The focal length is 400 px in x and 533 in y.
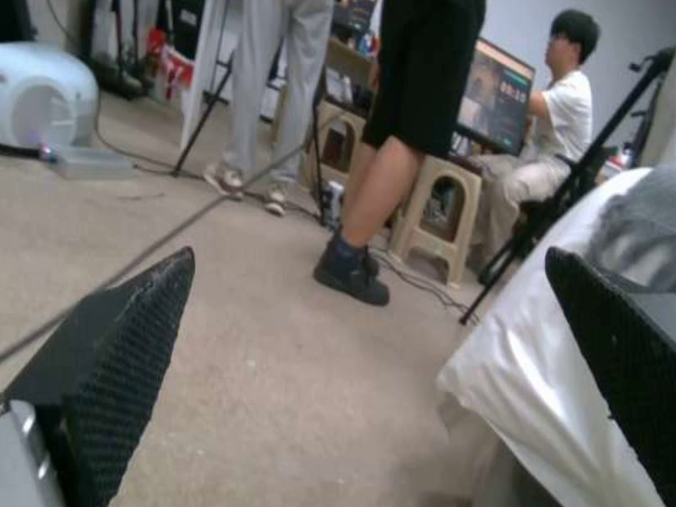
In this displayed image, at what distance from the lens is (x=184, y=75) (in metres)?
2.503

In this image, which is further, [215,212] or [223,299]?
[215,212]

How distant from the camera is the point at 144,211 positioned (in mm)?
1169

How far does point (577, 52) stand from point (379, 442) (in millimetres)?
2200

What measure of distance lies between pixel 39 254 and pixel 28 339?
0.241 metres

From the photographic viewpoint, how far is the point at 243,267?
1.112 metres

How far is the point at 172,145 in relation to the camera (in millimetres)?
1873

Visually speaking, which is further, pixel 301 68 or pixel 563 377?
pixel 301 68

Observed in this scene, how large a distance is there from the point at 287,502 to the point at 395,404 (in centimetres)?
36.9

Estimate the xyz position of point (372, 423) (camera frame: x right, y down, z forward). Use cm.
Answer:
(6.8, 25.6, 79.4)

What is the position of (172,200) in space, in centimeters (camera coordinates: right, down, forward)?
(-55.1, -13.2, 132.0)

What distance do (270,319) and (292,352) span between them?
109 mm

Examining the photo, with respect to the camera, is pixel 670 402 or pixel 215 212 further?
pixel 215 212

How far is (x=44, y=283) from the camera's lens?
0.746m

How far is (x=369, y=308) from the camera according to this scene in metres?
1.230

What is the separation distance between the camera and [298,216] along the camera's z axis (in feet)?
5.569

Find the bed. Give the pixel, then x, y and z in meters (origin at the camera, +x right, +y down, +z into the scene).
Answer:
(531, 353), at (0.248, 0.096, 0.509)

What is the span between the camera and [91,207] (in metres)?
1.058
